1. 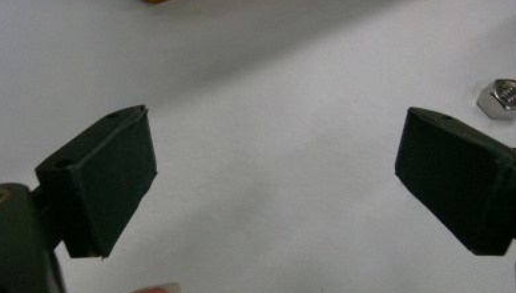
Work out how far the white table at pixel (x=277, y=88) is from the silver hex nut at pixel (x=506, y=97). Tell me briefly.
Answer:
Somewhere around 130 mm.
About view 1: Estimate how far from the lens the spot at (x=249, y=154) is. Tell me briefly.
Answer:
Depth: 157 mm.
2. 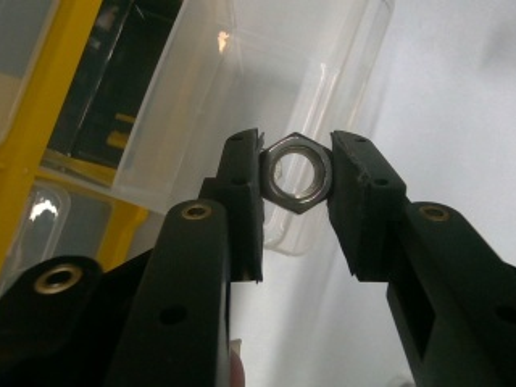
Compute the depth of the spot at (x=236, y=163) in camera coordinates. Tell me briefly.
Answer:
Estimated at 96 mm.
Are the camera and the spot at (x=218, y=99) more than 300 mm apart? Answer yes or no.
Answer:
No
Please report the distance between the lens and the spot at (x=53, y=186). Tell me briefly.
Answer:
Depth: 139 mm.
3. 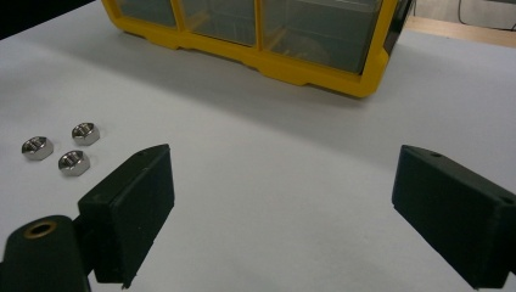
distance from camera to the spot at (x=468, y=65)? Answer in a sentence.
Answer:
The camera is 319 mm from the spot at (x=468, y=65).
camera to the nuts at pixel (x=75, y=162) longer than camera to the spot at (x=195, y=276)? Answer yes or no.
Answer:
Yes
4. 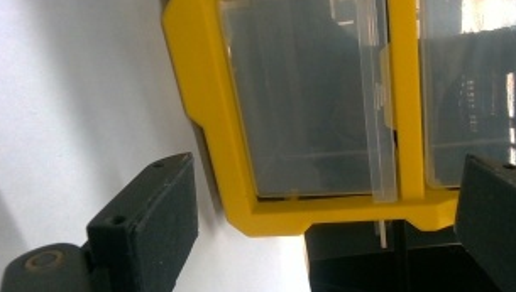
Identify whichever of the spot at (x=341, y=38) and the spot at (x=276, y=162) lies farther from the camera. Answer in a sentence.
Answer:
The spot at (x=276, y=162), it's more distant.
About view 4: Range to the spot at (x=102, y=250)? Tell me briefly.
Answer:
About 69 mm from the camera.
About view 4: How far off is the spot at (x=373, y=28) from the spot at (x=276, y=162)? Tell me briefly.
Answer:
~86 mm
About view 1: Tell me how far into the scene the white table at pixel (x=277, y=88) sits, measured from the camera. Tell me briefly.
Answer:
Maybe 176 mm.
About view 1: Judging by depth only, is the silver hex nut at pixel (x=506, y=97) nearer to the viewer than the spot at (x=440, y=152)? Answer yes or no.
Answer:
No
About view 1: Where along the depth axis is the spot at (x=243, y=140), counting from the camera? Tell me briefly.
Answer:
Looks like 161 mm.
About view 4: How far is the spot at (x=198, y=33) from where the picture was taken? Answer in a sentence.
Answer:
It's 184 mm away.
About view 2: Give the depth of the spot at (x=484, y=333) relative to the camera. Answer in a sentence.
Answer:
I'd say 50 mm.
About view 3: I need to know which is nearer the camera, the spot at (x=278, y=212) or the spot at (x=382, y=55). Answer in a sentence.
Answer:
The spot at (x=278, y=212) is closest.
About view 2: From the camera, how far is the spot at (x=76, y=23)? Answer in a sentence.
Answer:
It's 128 mm away.
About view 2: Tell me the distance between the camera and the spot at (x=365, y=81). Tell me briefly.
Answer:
Approximately 239 mm.
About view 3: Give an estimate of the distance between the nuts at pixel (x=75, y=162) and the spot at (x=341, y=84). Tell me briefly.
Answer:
261 mm or so.
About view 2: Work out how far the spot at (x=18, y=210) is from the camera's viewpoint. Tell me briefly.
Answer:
125 mm or so.
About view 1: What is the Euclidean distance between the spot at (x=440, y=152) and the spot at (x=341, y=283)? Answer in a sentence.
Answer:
It comes to 82 mm.
